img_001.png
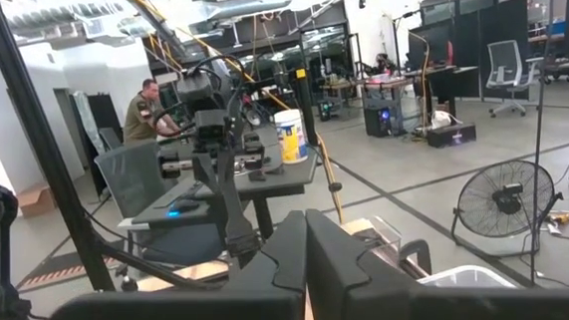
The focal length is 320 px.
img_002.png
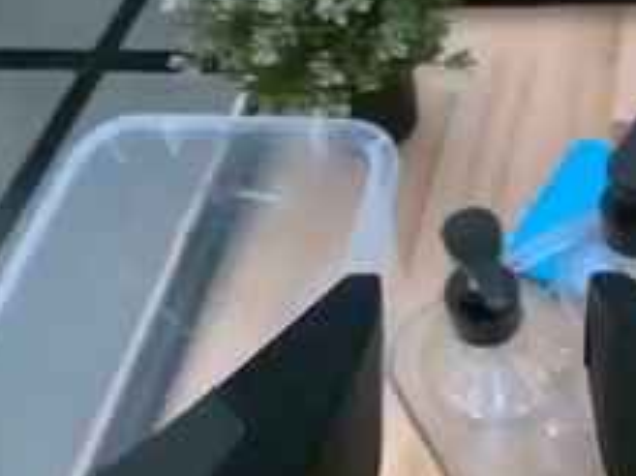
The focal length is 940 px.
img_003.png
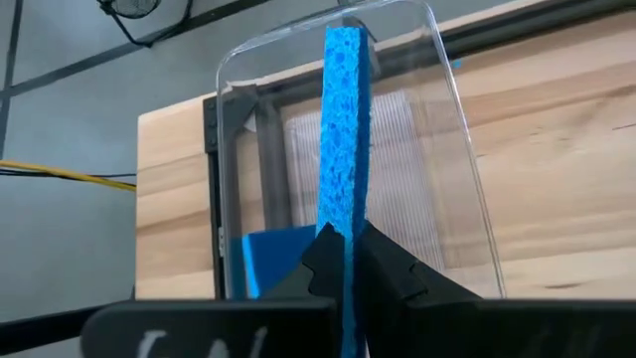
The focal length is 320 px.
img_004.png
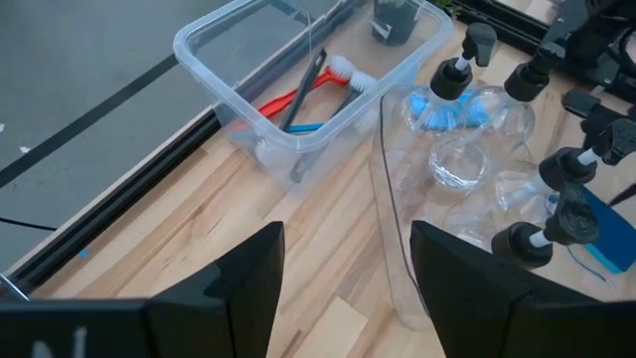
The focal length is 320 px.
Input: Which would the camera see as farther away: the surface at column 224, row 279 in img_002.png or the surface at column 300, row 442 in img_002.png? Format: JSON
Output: {"answer": "surface at column 224, row 279 in img_002.png"}
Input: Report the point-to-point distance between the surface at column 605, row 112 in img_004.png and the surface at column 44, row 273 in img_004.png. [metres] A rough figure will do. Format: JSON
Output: {"answer_m": 0.6}
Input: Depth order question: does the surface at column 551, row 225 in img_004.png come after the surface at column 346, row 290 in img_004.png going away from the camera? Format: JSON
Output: {"answer": false}
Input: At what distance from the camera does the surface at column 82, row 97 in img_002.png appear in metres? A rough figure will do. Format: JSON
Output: {"answer_m": 2.2}
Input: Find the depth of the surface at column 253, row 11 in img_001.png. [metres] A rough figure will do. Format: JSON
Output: {"answer_m": 5.6}
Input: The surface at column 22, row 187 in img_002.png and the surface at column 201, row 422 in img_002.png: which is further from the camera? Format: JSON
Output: {"answer": "surface at column 22, row 187 in img_002.png"}
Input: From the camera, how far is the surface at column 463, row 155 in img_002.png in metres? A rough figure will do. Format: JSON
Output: {"answer_m": 0.6}
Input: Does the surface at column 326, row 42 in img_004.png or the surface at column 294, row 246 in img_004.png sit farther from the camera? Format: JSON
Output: {"answer": "surface at column 326, row 42 in img_004.png"}
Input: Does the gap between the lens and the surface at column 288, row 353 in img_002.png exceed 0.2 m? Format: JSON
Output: {"answer": false}
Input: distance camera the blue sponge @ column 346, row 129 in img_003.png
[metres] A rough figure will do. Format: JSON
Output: {"answer_m": 0.1}
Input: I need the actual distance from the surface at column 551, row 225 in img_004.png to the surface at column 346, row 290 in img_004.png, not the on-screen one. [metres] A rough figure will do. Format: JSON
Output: {"answer_m": 0.2}
